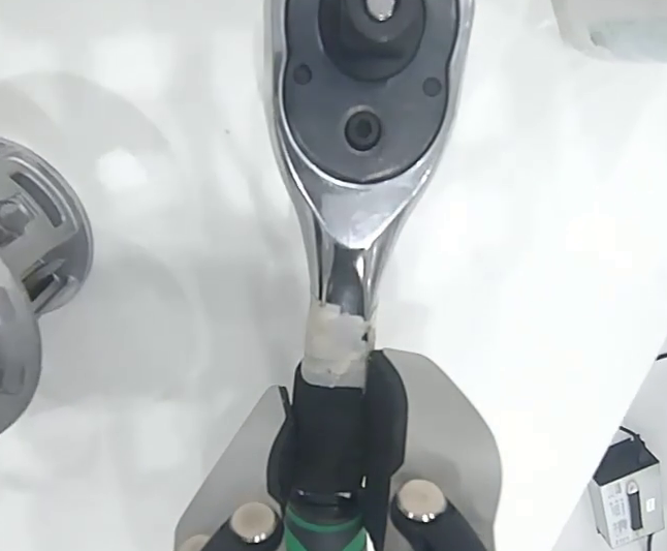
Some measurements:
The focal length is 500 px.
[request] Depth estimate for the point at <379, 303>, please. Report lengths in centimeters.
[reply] 14.5 centimeters
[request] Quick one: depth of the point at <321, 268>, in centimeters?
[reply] 10.1 centimeters
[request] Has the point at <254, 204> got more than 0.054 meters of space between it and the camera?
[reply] yep
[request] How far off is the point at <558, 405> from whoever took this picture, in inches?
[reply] 6.4 inches
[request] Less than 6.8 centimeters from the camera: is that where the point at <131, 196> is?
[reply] nope
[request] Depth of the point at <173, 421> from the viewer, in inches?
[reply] 6.2 inches
